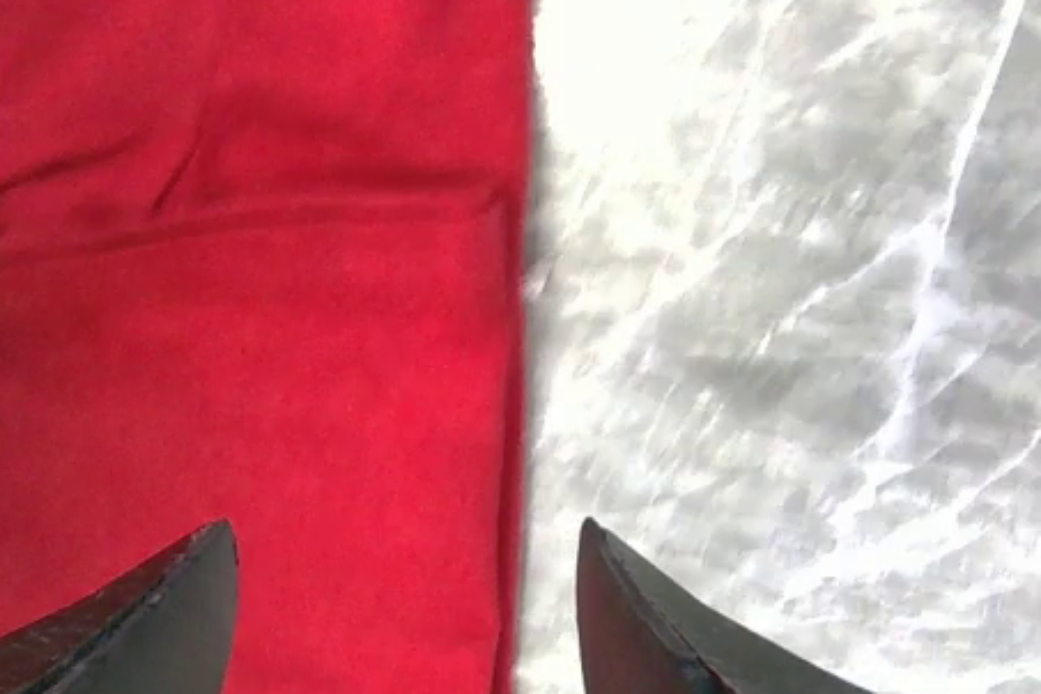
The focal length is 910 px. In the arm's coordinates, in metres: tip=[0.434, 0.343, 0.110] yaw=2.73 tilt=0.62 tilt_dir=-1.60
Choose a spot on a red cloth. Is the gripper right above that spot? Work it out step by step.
Red cloth: at (127, 187)
Going straight down, the gripper lands at: (503, 410)
Gap right in the image: about -0.098 m
Gap up in the image: about 0.053 m
Image right, in the arm's axes = (cos(yaw), sin(yaw)) = (cos(2.73), sin(2.73)) = (-0.916, 0.400)
Image up, in the arm's axes = (-sin(yaw), cos(yaw)) = (-0.400, -0.916)
Move = gap right * image right + gap up * image up = -0.098 * (-0.916, 0.400) + 0.053 * (-0.400, -0.916) = (0.069, -0.088) m
Goal = tip + move = (0.434, 0.343) + (0.069, -0.088) = (0.503, 0.255) m
Length of the move = sqrt(0.069^2 + (-0.088)^2) = 0.112 m
Lined up (within 0.02 m)? 0.112 >= 0.02, so no
